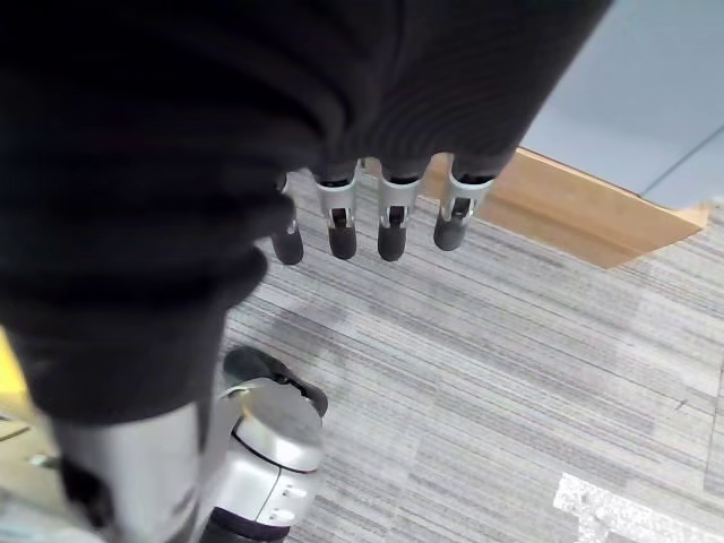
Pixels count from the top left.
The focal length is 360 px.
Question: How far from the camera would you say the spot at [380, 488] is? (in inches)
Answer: 21.9 in

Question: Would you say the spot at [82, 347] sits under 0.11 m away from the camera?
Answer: yes

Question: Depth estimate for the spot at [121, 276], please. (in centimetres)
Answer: 5.8 cm

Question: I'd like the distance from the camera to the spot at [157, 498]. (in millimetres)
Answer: 111 mm

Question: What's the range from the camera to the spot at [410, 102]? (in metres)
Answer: 0.079 m

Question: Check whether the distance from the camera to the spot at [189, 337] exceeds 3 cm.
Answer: yes

